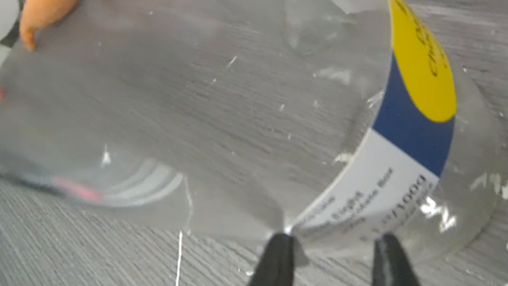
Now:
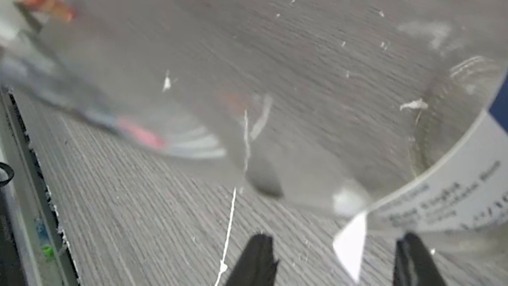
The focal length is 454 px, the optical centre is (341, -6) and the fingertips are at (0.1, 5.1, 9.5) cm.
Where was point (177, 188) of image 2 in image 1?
[118, 274]
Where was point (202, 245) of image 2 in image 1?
out of view
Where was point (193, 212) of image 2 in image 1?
out of view
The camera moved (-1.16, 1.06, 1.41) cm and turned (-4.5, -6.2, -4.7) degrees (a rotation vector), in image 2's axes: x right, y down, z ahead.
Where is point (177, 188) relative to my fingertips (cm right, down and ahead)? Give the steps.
Same point in image 1: (118, 274)
Lens distortion: small, but non-square pixels can throw off triangulation
Depth by eye ≈ 25.9 cm
Right of the camera ≈ -9.3 cm
Down from the camera ≈ 10.3 cm
Offset = (right, down, depth) − fingertips = (-9.3, 10.3, 25.9) − (0.1, 5.1, 9.5) = (-9.4, 5.2, 16.4) cm
If I closed now, would that point be between the fingertips? no
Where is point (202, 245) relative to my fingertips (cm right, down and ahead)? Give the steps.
Same point in image 1: out of view, so can't triangulate
Depth by eye ≈ 22.8 cm
Right of the camera ≈ -6.9 cm
Down from the camera ≈ 11.7 cm
Offset = (right, down, depth) − fingertips = (-6.9, 11.7, 22.8) − (0.1, 5.1, 9.5) = (-7.0, 6.6, 13.3) cm
If I closed now, would that point be between the fingertips? no
